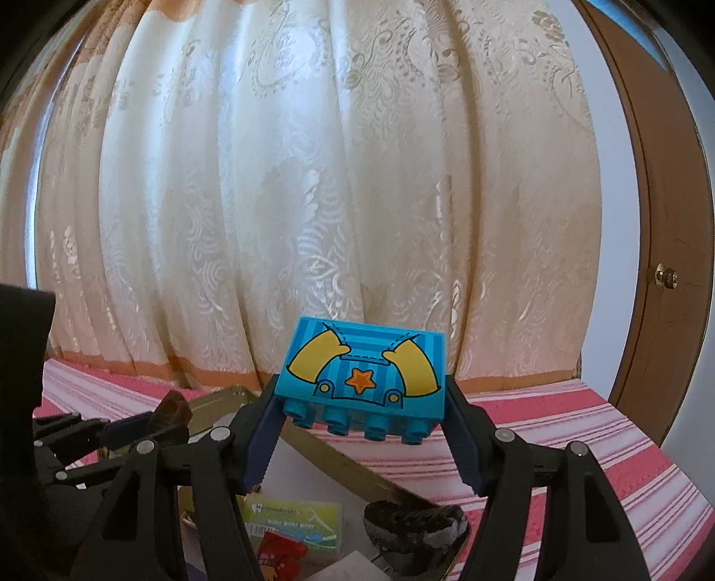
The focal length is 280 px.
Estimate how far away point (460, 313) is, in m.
0.329
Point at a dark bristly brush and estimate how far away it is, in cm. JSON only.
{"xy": [411, 521], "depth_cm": 13.0}
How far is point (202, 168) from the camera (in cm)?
25.9
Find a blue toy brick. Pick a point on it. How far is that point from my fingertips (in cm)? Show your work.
Where the fingertips would meet: pixel (362, 383), depth ≈ 12.9 cm
Blue toy brick: pixel (364, 371), depth ≈ 10.2 cm
Forward = object depth − fingertip depth = 10.2 − 12.9 = -2.7 cm
Right of the fingertips ≈ 0.1 cm
Down from the fingertips ≈ -1.2 cm
Total distance = √(forward² + right² + down²) = √((-2.7)² + 0.1² + (-1.2)²) = 3.0 cm
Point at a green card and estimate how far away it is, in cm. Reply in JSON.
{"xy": [295, 523], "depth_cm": 14.6}
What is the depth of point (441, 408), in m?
0.091
